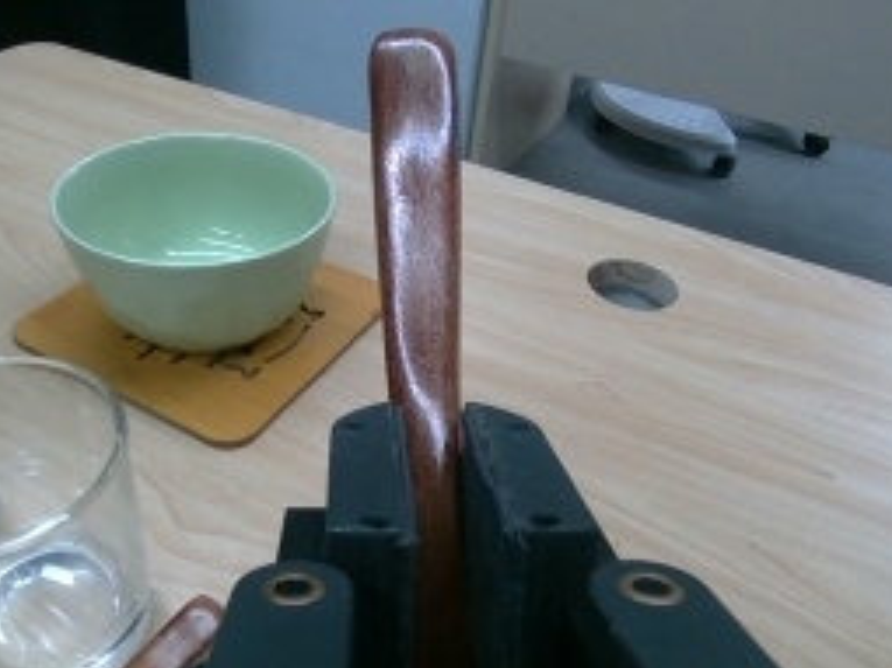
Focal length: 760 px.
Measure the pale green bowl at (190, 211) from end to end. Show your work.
True span ~ 10.2 cm
Edge pixels: (64, 243), (323, 243)
Span in the image = 323 - 64 = 259 px
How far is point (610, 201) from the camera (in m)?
1.75
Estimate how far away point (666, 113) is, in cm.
185.5
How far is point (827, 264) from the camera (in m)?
1.59
